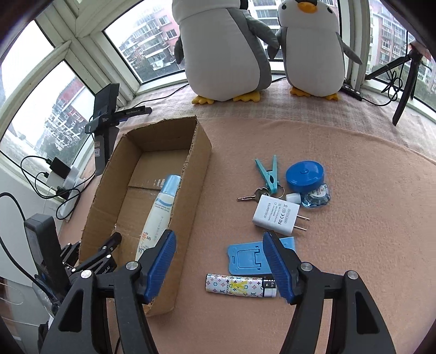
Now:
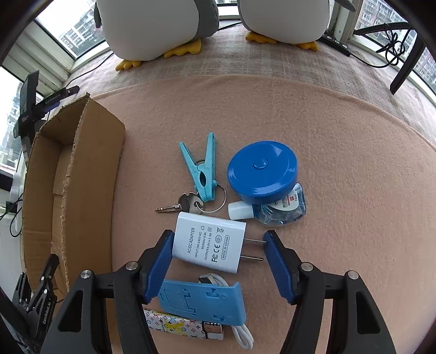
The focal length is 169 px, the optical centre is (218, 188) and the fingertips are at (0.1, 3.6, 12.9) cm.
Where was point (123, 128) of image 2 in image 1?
[211, 147]
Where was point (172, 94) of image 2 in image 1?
[247, 129]
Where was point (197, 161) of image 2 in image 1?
[267, 170]
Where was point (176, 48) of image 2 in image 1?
[242, 95]
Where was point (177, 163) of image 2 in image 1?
[253, 171]
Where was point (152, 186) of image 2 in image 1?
[234, 184]
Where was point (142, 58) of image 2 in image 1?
[217, 99]
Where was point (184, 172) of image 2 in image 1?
[257, 177]
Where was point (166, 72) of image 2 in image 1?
[238, 113]
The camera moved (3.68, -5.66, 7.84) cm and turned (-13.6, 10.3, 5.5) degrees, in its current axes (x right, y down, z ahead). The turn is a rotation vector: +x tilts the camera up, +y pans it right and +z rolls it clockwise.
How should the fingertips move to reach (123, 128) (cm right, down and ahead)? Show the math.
Match in image 1: (211, 147)
Lens distortion: too large to triangulate
Estimated depth ≈ 15.1 cm
Right of the camera ≈ -10.2 cm
Down from the camera ≈ -6.4 cm
Offset = (right, down, depth) − fingertips = (-10.2, -6.4, 15.1) − (0.1, 3.6, 12.9) = (-10.3, -10.0, 2.2) cm
Between the fingers? no
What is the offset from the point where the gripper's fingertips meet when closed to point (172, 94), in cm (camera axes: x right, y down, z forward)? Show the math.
Match in image 1: (247, 129)
Lens distortion: too large to triangulate
Estimated depth ≈ 15.7 cm
Right of the camera ≈ -5.0 cm
Down from the camera ≈ -10.2 cm
Offset = (right, down, depth) − fingertips = (-5.0, -10.2, 15.7) − (0.1, 3.6, 12.9) = (-5.1, -13.8, 2.8) cm
Between the fingers? no
